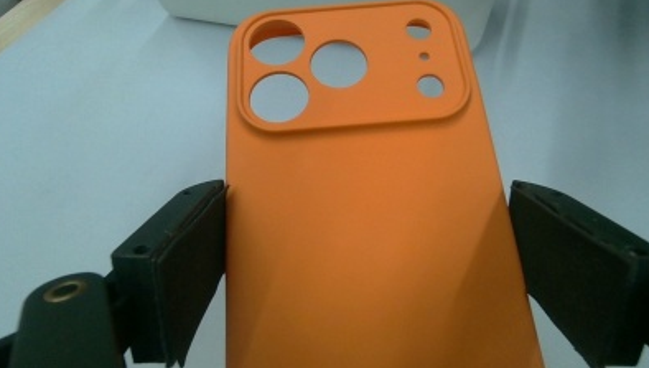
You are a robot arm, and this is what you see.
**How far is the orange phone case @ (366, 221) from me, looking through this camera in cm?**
8.5 cm.

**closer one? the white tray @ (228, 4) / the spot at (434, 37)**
The spot at (434, 37).

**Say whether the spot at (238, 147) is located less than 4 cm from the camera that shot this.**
Nope.

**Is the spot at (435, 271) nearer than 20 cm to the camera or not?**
Yep.

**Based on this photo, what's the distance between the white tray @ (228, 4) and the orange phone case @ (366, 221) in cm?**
25.2 cm.

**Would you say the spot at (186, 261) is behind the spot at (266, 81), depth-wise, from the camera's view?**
Nope.

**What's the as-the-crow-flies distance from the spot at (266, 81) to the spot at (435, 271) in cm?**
21.4 cm.

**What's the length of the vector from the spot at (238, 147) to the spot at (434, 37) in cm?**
6.2 cm.

